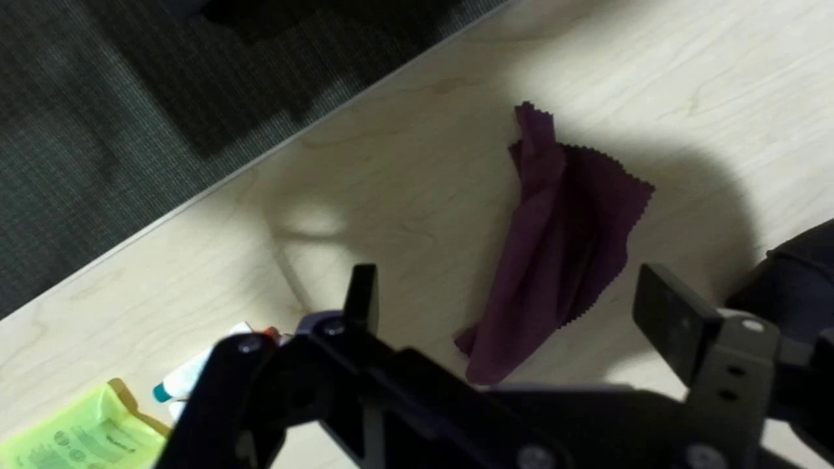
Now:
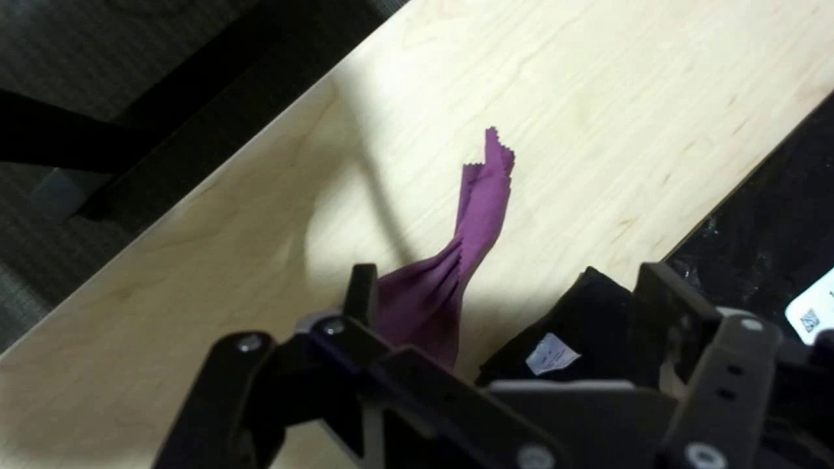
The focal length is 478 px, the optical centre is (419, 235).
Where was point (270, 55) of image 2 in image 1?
out of view
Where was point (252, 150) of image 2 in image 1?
out of view
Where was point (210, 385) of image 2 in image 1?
on the gripper
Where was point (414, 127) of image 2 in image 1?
out of view
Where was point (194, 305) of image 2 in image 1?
[506, 110]
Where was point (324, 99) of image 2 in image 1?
out of view
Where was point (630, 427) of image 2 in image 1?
on the gripper
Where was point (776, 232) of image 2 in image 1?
out of view
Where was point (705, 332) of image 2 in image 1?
on the gripper
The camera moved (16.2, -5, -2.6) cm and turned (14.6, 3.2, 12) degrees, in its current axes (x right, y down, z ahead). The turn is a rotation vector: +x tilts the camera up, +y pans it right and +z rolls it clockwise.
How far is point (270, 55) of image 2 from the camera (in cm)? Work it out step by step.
In image 1: out of view, so can't triangulate
Estimated depth ≈ 105.2 cm
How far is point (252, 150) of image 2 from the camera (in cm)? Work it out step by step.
In image 1: out of view, so can't triangulate
Estimated depth ≈ 29.3 cm
